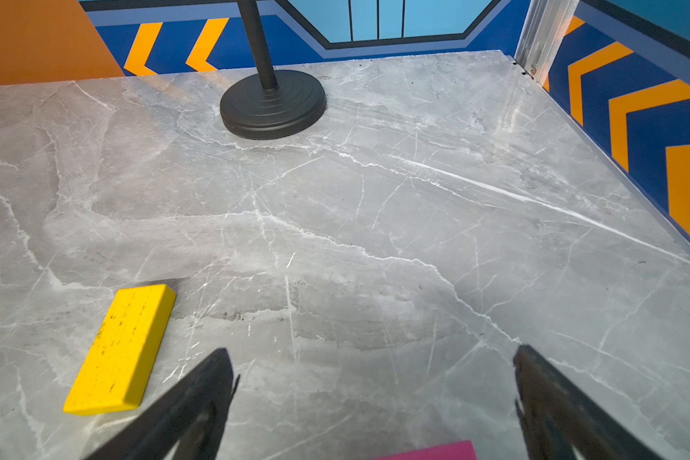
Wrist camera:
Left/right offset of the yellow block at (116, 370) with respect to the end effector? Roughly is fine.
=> 14 cm to the left, roughly.
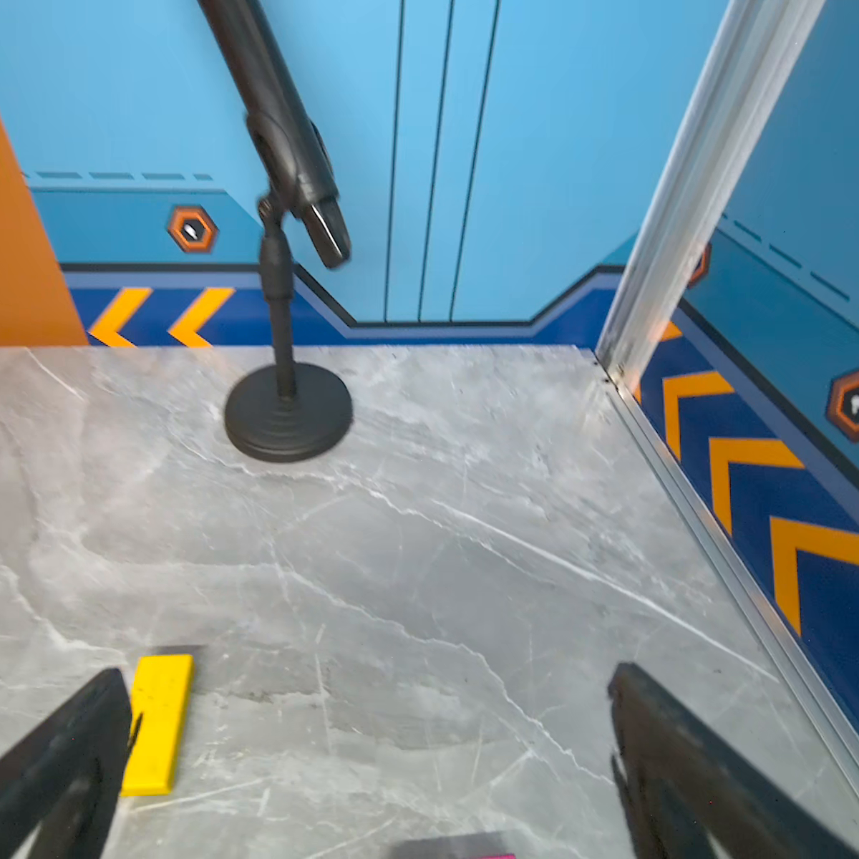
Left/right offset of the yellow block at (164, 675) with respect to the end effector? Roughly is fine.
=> 12 cm to the left, roughly.
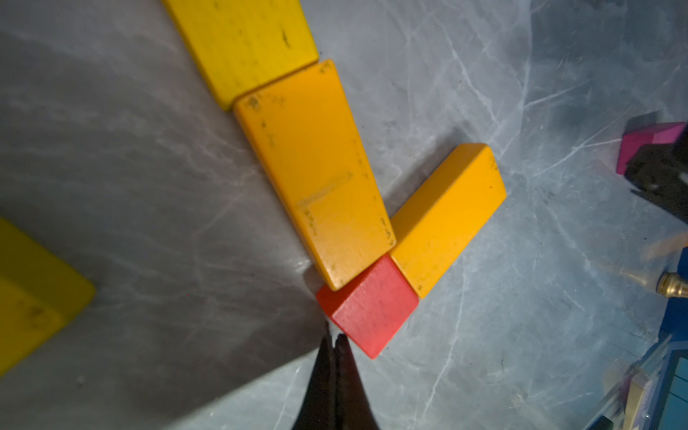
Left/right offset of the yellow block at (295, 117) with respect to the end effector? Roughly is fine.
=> 1 cm to the left, roughly.
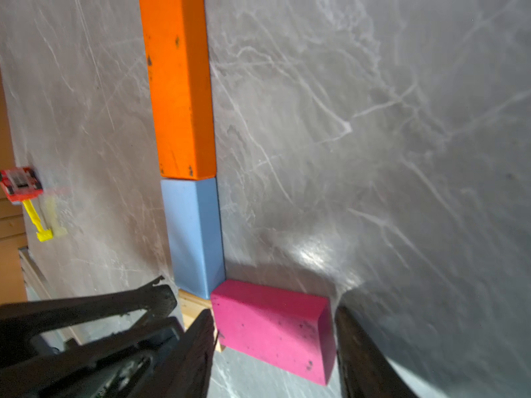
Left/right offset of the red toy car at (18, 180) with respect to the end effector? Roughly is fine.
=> 31 cm to the left, roughly.
